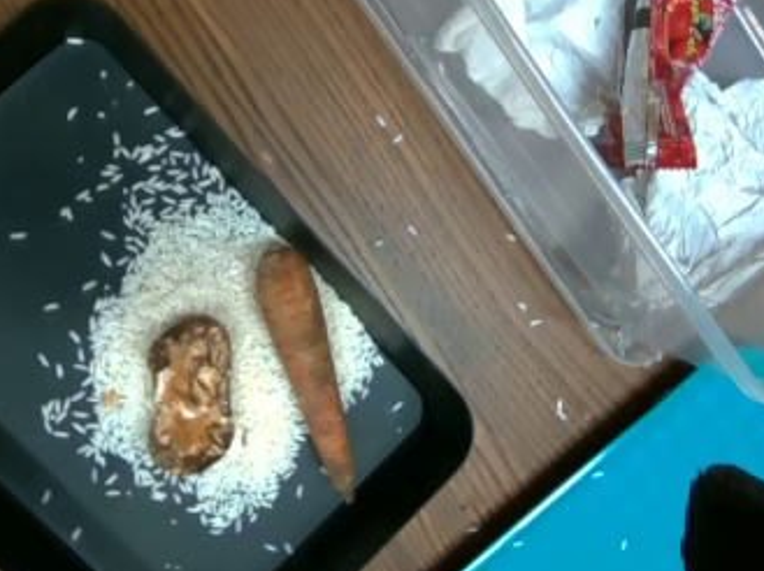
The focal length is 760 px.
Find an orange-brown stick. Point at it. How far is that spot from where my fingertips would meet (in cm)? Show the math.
Where the fingertips would meet: pixel (322, 494), depth: about 9.5 cm
Orange-brown stick: pixel (289, 298), depth: about 32.9 cm
Forward = object depth - fingertip depth = 32.9 - 9.5 = 23.4 cm
Right of the fingertips: about -1.7 cm
Down from the fingertips: about -0.3 cm
Total distance = sqrt(forward^2 + right^2 + down^2) = sqrt(23.4^2 + (-1.7)^2 + (-0.3)^2) = 23.5 cm
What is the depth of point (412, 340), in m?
0.37
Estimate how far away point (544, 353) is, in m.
0.39
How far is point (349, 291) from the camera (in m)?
0.36
